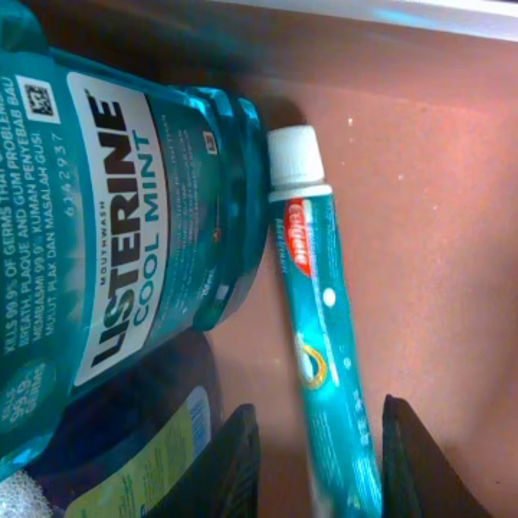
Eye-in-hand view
Input: Ignoring left-right and up-down, how far ahead of the fingers along the gripper's axis is the toothpaste tube (cm)? Just the number.
Output: 5.8
Input: By how much, and which way, is the toothpaste tube off to the side of the gripper (cm)? Just the number. Positive means right.
Output: +0.5
